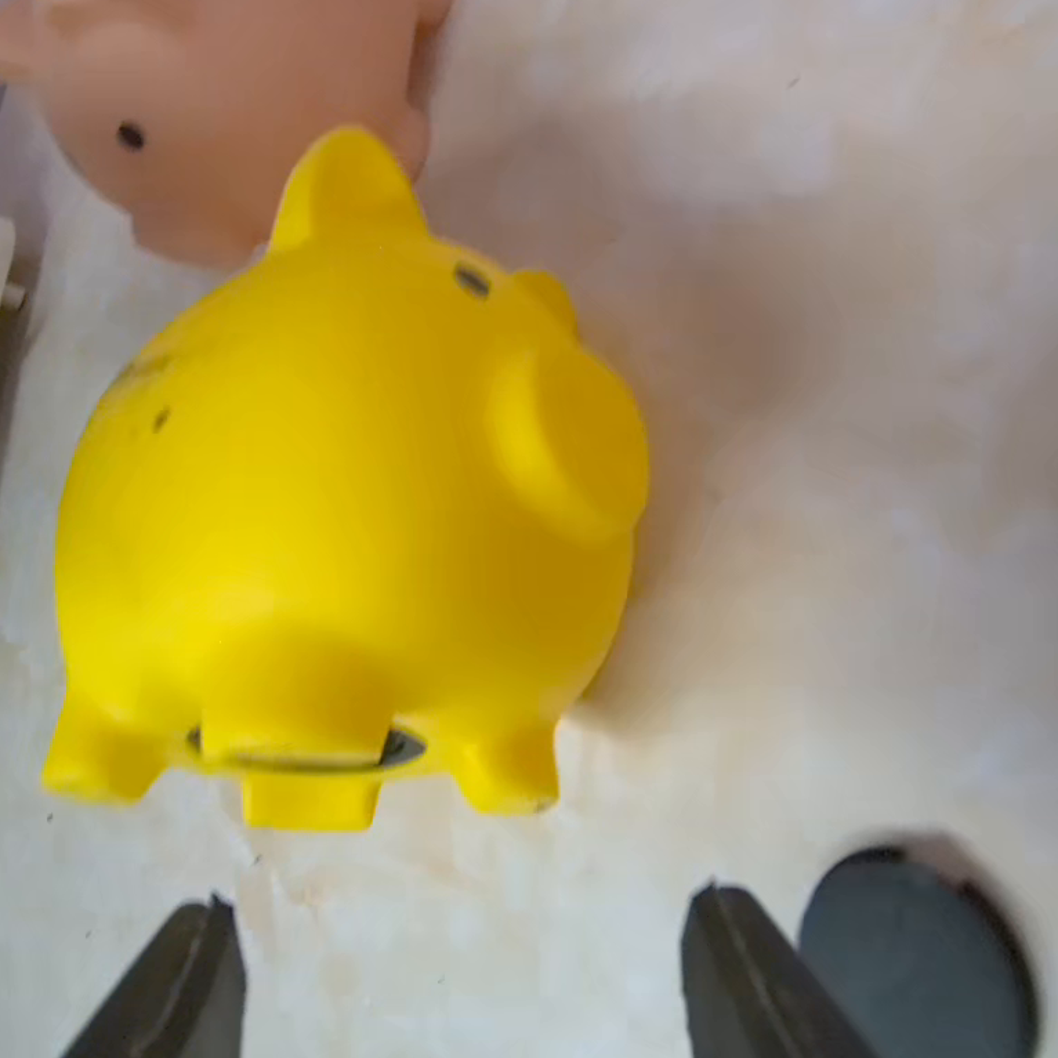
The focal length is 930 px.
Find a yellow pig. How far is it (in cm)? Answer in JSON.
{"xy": [361, 463], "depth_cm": 14.0}
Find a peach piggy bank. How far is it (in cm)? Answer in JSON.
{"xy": [232, 2], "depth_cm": 23.3}
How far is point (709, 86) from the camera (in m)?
0.219
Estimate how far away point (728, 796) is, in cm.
17.9
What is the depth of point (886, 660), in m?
0.165
